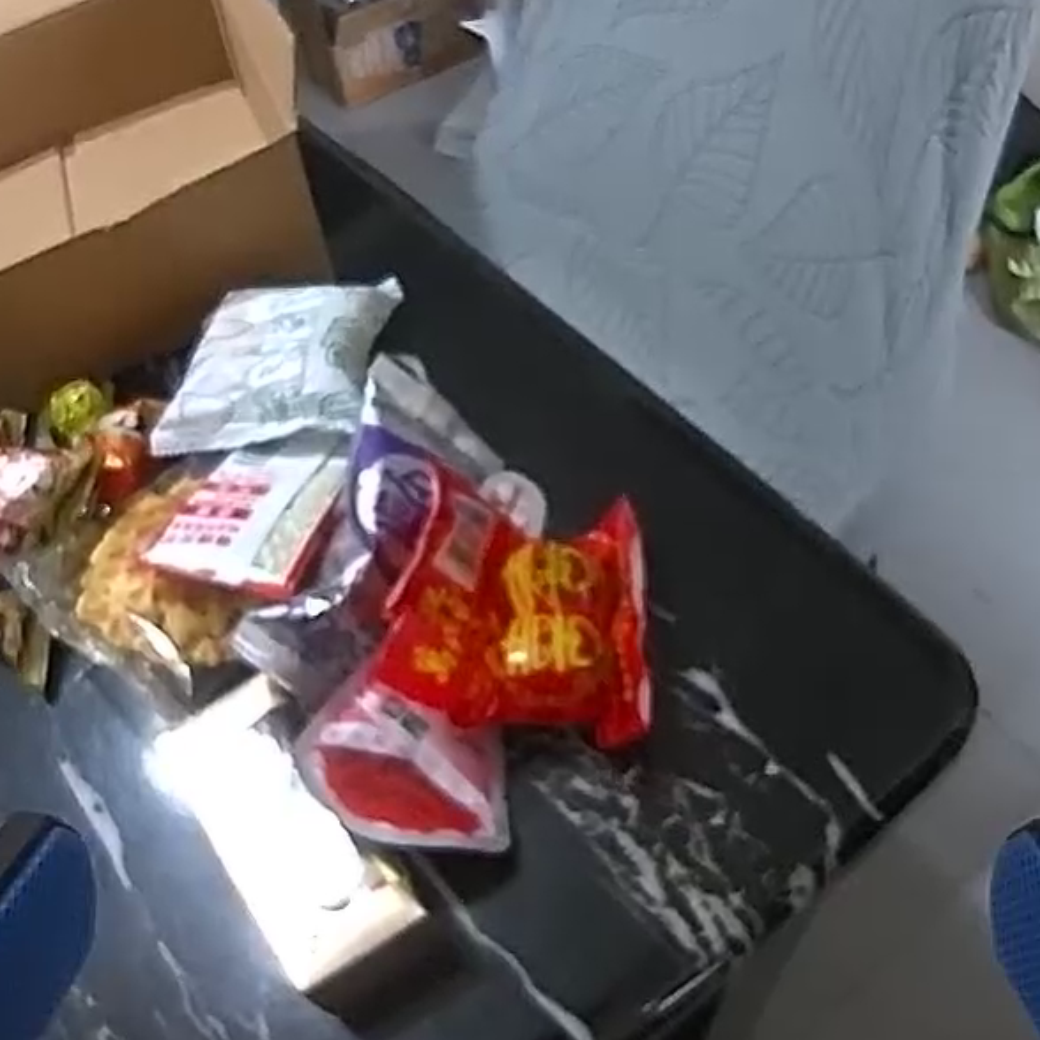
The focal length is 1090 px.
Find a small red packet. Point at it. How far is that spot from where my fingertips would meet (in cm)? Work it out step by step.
Where the fingertips would meet: at (552, 801), depth ≈ 12.9 cm
Small red packet: at (501, 621), depth ≈ 34.9 cm
Forward = object depth - fingertip depth = 34.9 - 12.9 = 22.0 cm
Right of the fingertips ≈ -1.5 cm
Down from the fingertips ≈ 0.2 cm
Total distance = √(forward² + right² + down²) = √(22.0² + (-1.5)² + 0.2²) = 22.1 cm
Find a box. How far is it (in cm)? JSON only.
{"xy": [59, 151], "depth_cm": 59.9}
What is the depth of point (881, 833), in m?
0.336
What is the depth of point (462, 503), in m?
0.354
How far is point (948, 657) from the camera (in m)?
0.359
